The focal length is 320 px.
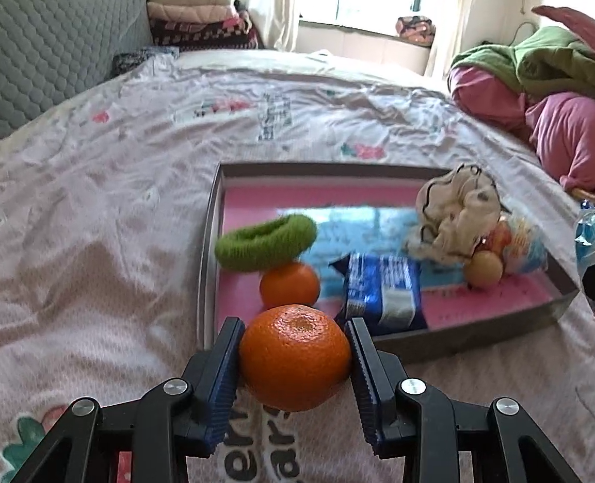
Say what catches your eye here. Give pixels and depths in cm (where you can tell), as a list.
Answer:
- beige cloth scrunchie [455,210]
- pink printed bedsheet [45,251]: 21.6 cm
- fuzzy green hair ring [267,241]
- blue foil biscuit pack [383,298]: 19.1 cm

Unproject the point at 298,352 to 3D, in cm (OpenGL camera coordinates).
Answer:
(0.0, -3.4, -9.4)

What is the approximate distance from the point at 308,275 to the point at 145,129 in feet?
1.277

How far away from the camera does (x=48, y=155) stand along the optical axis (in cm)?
35.4

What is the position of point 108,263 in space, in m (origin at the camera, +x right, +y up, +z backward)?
(-0.148, -0.017, -0.217)

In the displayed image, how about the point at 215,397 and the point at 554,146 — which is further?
the point at 554,146

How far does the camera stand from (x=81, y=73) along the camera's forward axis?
756 millimetres

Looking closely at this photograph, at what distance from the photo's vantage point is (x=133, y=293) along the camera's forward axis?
0.210m

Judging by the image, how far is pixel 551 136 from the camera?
1.787 feet

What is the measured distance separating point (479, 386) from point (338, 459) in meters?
0.103

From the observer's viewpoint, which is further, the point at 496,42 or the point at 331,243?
the point at 496,42

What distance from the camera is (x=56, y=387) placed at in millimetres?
130

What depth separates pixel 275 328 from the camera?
101mm

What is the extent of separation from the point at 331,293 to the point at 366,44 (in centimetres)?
296.4

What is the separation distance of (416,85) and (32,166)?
1089 mm

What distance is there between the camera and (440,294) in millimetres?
231

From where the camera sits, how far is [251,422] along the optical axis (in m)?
0.147

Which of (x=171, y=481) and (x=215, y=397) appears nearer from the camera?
(x=171, y=481)
